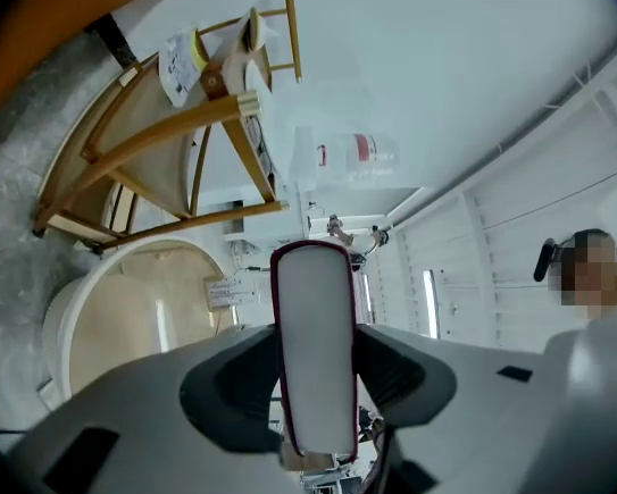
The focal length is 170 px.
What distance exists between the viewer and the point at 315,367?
93 millimetres

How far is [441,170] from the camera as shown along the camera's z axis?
249.2 cm

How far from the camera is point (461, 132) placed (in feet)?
5.843

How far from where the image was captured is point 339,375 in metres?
0.092

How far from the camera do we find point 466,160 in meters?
1.865

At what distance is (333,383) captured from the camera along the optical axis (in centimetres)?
9.1
